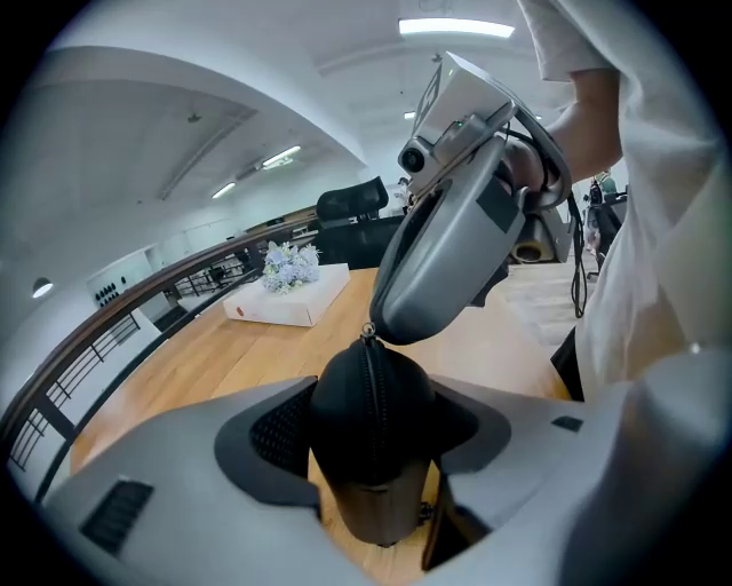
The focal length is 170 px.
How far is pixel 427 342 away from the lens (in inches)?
10.37

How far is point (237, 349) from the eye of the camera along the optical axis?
31.9cm

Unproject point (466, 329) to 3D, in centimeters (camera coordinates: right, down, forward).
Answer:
(17.4, 6.2, 27.1)

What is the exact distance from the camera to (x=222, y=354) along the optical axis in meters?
0.310

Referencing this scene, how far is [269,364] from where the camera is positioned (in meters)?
0.272

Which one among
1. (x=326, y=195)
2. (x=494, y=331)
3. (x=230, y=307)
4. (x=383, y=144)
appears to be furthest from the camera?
(x=383, y=144)

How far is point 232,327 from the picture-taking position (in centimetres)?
40.6

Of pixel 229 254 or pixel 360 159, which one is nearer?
pixel 229 254

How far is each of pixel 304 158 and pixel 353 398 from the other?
541.3cm

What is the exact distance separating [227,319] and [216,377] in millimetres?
263

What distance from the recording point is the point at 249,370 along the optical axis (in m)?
0.262

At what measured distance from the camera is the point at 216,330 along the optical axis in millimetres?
407

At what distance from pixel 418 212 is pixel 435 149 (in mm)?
44

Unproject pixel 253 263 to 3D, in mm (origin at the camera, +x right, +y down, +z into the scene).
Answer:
(-717, -188, 994)

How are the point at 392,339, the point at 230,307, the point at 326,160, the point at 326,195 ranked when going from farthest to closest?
the point at 326,160 → the point at 326,195 → the point at 230,307 → the point at 392,339

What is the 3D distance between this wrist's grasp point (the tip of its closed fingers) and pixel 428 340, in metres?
0.185

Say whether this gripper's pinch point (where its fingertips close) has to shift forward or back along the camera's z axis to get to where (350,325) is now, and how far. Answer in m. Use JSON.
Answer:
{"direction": "forward", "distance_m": 0.231}

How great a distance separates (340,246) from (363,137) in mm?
4371

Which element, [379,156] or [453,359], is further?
[379,156]

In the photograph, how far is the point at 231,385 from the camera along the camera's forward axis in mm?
234

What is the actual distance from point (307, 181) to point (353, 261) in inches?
181.37

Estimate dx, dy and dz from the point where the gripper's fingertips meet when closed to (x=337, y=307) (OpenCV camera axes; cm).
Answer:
(-7.3, -1.9, 30.3)

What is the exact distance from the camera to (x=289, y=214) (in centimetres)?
455.0

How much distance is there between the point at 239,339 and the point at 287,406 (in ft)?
1.258

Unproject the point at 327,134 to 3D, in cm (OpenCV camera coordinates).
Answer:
(-53.5, -227.8, 193.9)

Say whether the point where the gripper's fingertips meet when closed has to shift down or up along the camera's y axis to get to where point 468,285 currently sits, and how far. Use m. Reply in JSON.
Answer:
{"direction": "up", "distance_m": 0.056}

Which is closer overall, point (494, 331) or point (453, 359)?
point (453, 359)
